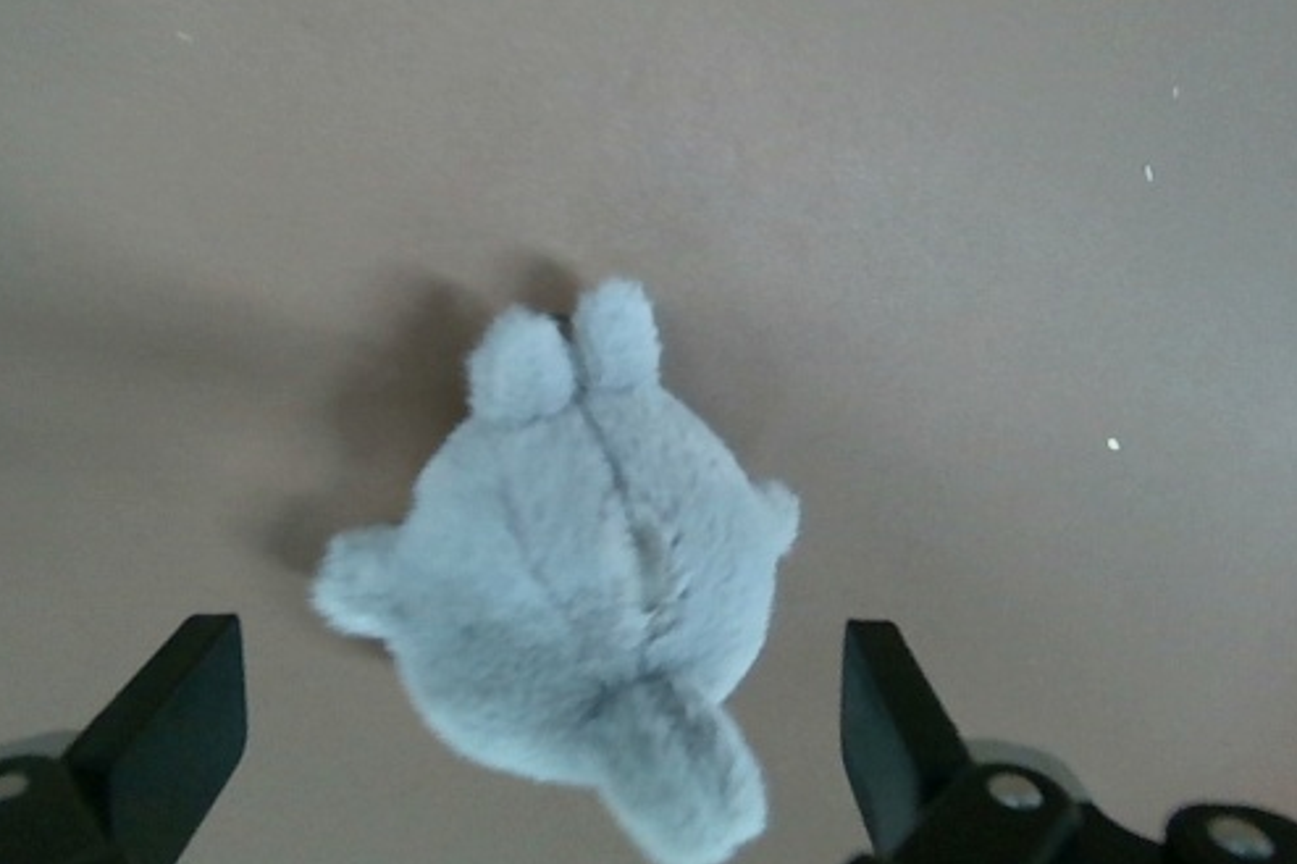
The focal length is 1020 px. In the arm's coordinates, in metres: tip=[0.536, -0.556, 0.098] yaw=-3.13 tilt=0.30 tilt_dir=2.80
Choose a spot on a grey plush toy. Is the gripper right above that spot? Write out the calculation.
Grey plush toy: at (565, 597)
Where the gripper would land: (496, 564)
Error right in the image ≈ 0.012 m
Error up in the image ≈ -0.006 m
Image right, in the arm's axes = (cos(yaw), sin(yaw)) = (cos(-3.13), sin(-3.13)) = (-1.000, -0.012)
Image up, in the arm's axes = (-sin(yaw), cos(yaw)) = (0.012, -1.000)
Move = error right × image right + error up × image up = 0.012 × (-1.000, -0.012) + (-0.006) × (0.012, -1.000) = (-0.012, 0.006) m
Goal = tip + move = (0.536, -0.556) + (-0.012, 0.006) = (0.524, -0.550) m
Length of the move = √((-0.012)² + 0.006²) = 0.013 m
Lined up (within 0.02 m)? 0.013 < 0.02, so yes
